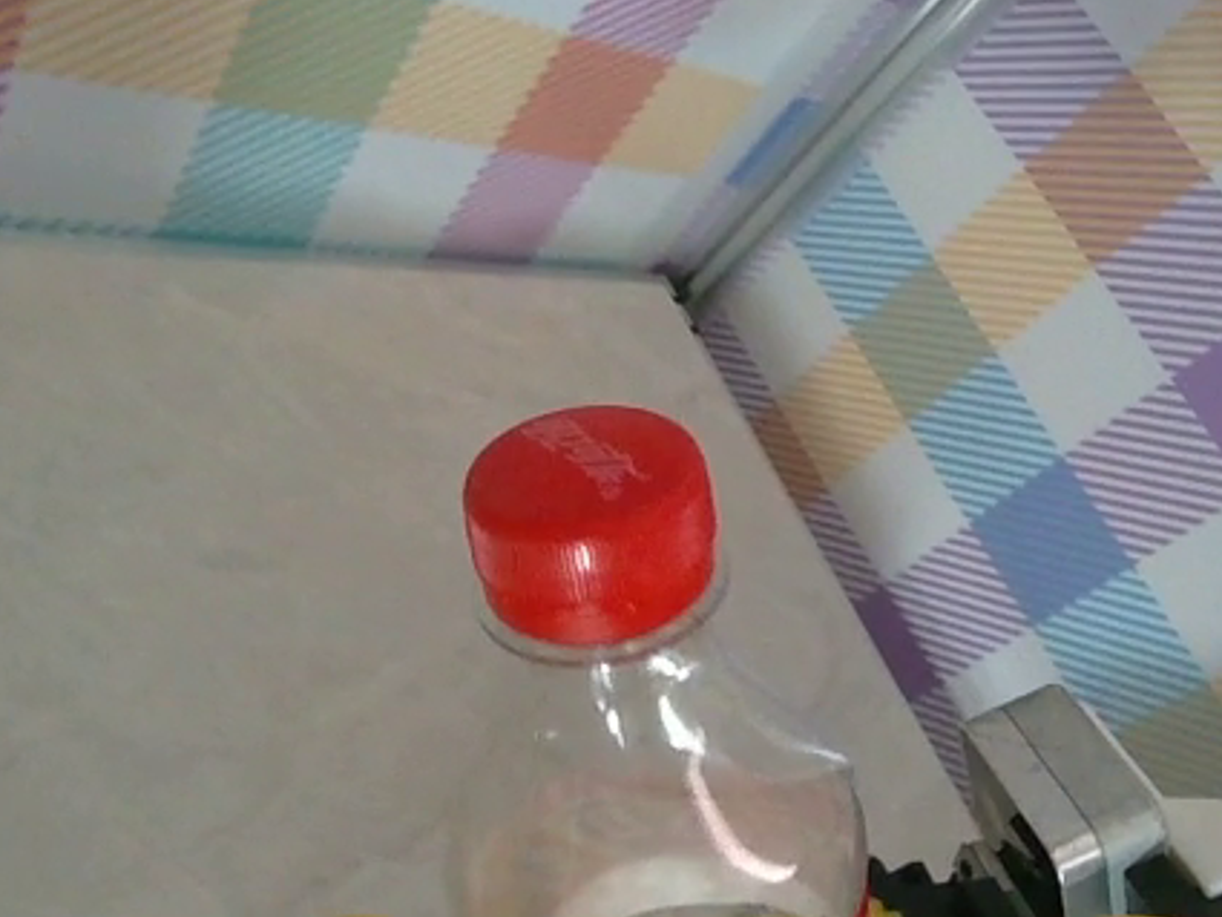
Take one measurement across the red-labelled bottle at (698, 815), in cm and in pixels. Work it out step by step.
Actual span ≈ 6.0 cm
Edge pixels: (453, 829), (858, 807)
Span in the image = √((858 - 453)² + (829 - 807)²) = 406 px
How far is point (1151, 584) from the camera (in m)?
0.741
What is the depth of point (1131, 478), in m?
0.741
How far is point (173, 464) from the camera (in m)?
0.525
